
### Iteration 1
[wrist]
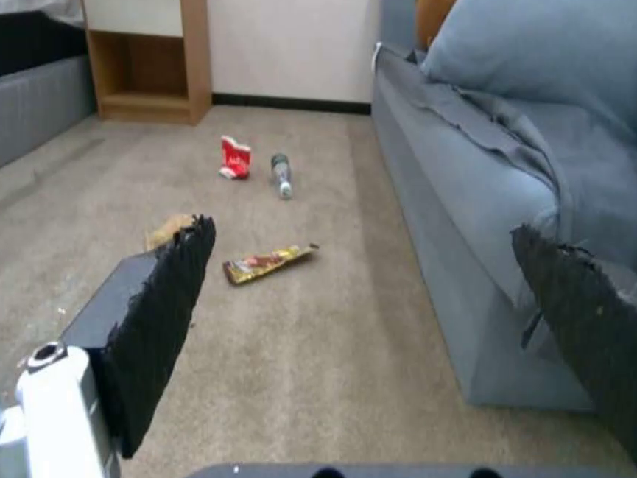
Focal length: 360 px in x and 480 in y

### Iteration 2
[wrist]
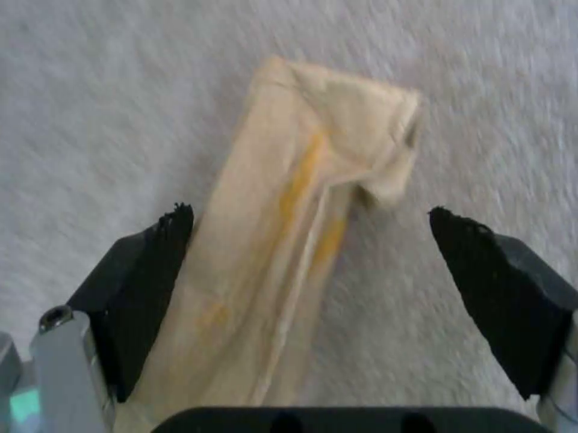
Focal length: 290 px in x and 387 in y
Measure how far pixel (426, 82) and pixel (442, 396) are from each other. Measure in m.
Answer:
My estimate is 0.141 meters.
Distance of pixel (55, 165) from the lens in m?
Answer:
The depth is 0.193 meters.
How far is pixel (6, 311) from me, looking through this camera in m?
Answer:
I'd say 0.174 meters.
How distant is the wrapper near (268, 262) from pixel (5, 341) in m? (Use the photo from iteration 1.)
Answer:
approx 0.474 meters
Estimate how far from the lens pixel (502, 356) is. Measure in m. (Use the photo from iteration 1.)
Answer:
It's about 0.528 meters away.
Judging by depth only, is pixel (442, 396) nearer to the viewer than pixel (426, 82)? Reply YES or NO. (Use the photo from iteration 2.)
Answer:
YES.
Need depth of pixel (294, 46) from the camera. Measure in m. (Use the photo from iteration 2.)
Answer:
Around 0.201 meters.
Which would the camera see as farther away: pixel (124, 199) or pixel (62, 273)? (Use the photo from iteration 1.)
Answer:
Pixel (124, 199) is further away.
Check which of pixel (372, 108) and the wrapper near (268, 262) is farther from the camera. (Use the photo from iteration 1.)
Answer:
Pixel (372, 108), by depth.
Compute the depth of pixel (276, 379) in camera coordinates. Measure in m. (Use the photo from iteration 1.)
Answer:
0.602 meters from the camera.
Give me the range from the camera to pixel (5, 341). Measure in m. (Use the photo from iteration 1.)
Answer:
I'd say 0.635 meters.
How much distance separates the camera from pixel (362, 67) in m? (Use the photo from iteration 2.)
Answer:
It's 0.194 meters away.
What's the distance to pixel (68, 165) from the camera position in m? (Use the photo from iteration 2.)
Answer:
Close to 0.192 meters.
